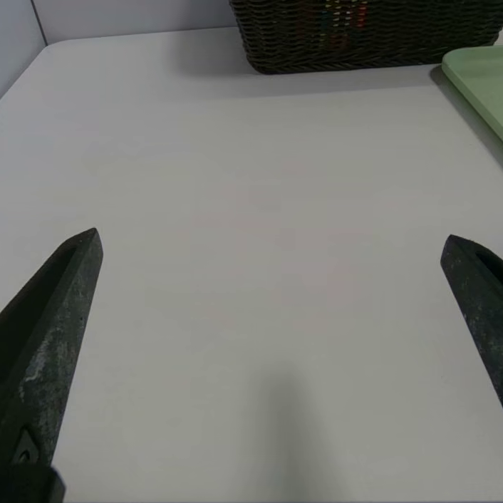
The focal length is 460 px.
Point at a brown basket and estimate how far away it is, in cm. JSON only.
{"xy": [303, 34], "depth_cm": 41.2}
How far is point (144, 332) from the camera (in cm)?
22.6
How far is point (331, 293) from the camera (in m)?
0.236
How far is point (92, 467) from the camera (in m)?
0.179
